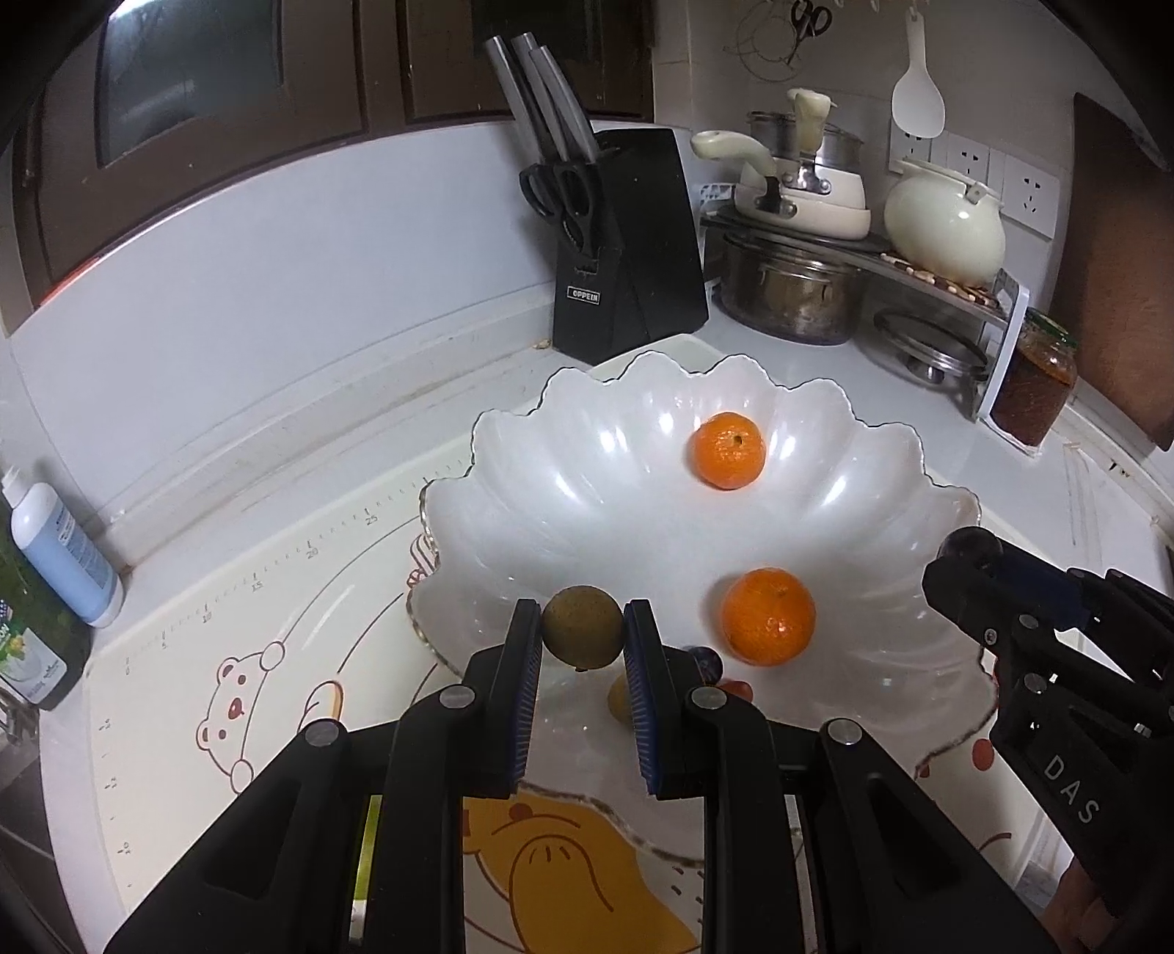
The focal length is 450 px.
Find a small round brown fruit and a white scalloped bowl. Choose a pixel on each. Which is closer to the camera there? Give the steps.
Small round brown fruit: at (580, 617), depth ≈ 11.2 cm
White scalloped bowl: at (580, 488), depth ≈ 27.6 cm
Comparison: 11.2 < 27.6
Closer: small round brown fruit
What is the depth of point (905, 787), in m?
0.05
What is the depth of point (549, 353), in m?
0.46
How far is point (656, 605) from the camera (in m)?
0.23
